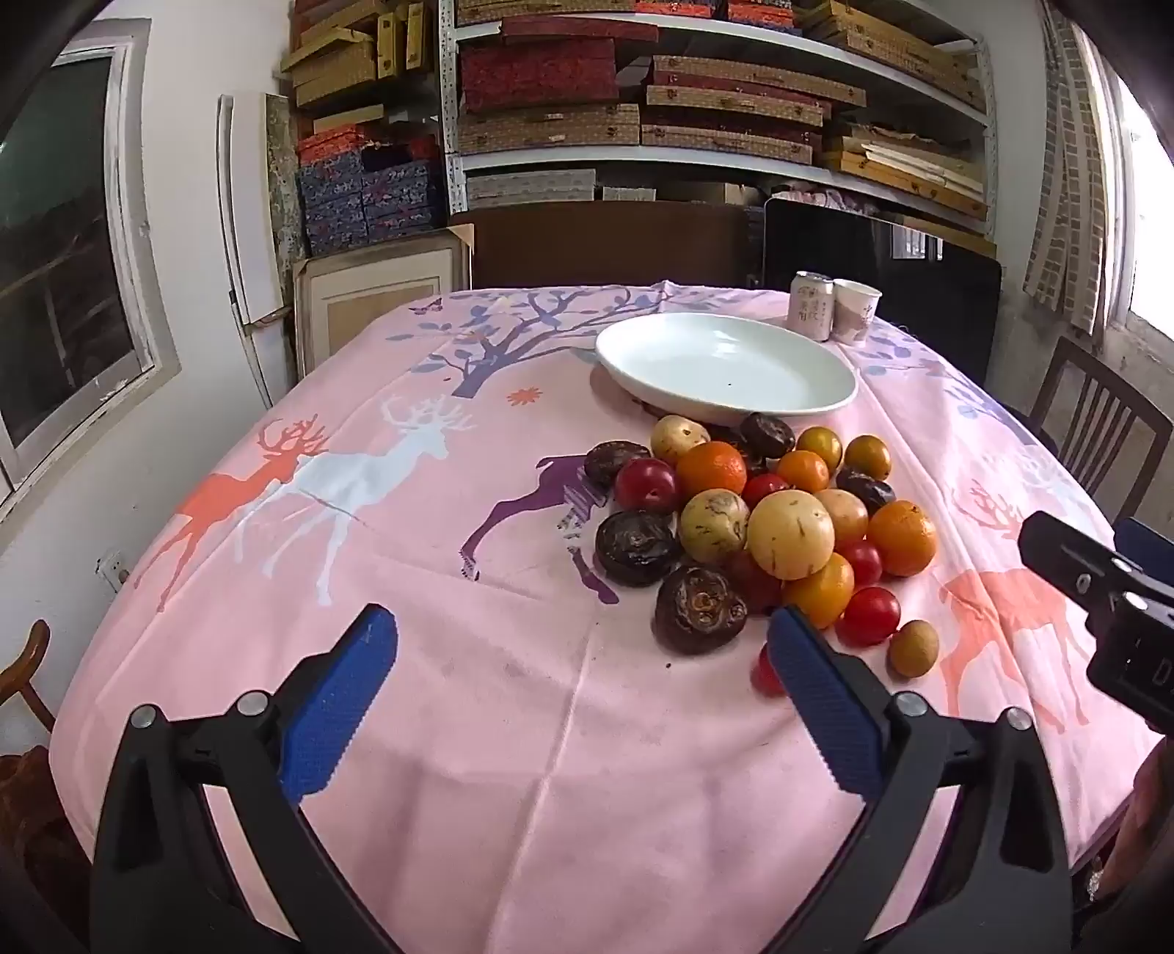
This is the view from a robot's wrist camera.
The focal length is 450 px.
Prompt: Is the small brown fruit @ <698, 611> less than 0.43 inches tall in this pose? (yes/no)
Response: No

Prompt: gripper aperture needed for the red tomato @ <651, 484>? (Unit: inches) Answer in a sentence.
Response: The real-world width of the red tomato @ <651, 484> is close to 1.5 inches.

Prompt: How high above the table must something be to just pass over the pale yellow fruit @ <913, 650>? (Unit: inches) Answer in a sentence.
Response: The top of the pale yellow fruit @ <913, 650> is 1.1 inches above the table.

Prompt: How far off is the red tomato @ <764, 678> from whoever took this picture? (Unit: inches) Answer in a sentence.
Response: Judging by eye, the red tomato @ <764, 678> is 6.9 inches from the camera.

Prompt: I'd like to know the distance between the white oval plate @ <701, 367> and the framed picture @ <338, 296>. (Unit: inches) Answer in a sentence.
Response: The segment joining the white oval plate @ <701, 367> and the framed picture @ <338, 296> has a length of 50.8 inches.

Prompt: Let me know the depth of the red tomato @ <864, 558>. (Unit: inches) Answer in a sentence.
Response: From the lens, the red tomato @ <864, 558> is about 8.1 inches away.

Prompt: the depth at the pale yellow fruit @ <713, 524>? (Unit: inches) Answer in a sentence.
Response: The depth of the pale yellow fruit @ <713, 524> is 8.7 inches.

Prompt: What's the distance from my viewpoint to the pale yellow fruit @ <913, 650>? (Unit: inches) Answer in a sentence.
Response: From the lens, the pale yellow fruit @ <913, 650> is about 6.2 inches away.

